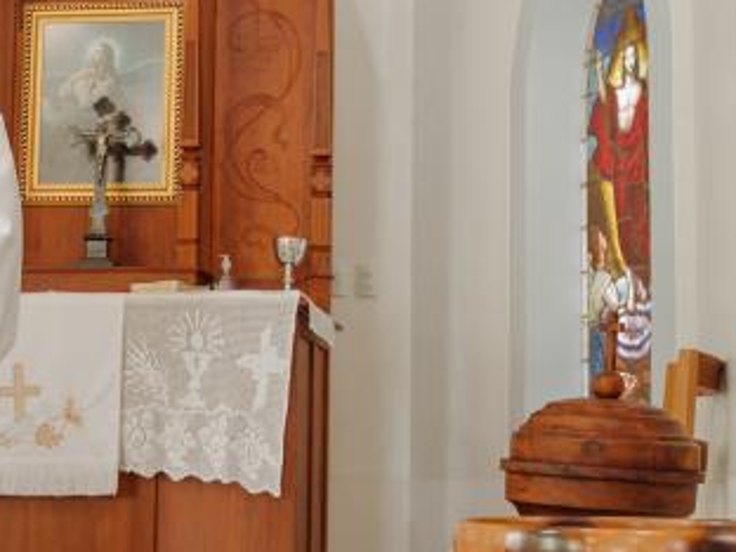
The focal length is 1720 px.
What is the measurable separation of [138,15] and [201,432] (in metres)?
2.28

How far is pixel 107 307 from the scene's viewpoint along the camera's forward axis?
5.11 meters

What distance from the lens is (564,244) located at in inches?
277

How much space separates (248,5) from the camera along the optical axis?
680 cm

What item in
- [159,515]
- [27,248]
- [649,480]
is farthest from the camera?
[27,248]

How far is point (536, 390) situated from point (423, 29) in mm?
1799

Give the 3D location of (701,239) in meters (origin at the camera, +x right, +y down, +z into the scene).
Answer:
(1.06, -0.12, 5.60)

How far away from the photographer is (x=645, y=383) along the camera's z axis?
6.42 meters

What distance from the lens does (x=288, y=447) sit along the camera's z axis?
16.7ft

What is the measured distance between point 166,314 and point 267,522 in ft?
2.26

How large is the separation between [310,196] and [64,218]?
96 centimetres

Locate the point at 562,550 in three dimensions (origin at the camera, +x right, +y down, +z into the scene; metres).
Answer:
(0.14, 0.20, 1.28)

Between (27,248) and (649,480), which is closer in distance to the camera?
(649,480)

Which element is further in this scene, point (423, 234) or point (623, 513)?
point (423, 234)

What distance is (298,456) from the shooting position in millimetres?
5194

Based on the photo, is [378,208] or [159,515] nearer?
[159,515]

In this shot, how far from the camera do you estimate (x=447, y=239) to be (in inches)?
292

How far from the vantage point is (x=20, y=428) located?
5.07m

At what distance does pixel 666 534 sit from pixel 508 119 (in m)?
5.83

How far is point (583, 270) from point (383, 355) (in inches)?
40.8

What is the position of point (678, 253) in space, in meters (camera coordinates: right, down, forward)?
(1.01, -0.07, 5.77)

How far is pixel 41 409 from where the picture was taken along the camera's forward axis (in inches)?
200

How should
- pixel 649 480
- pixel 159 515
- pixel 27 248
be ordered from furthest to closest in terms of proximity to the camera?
1. pixel 27 248
2. pixel 159 515
3. pixel 649 480
